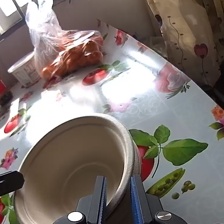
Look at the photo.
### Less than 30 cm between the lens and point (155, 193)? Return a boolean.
True

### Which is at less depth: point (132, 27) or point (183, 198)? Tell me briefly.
Pretty sure it's point (183, 198).

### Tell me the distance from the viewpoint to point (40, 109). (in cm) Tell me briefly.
That's 41.1 cm.

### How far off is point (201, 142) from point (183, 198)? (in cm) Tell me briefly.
approx 7.1 cm

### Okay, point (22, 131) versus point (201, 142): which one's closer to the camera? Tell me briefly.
Closer: point (201, 142)

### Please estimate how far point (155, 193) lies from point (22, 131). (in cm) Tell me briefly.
Close to 32.4 cm.

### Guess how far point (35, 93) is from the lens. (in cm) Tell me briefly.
50.6 cm, roughly.

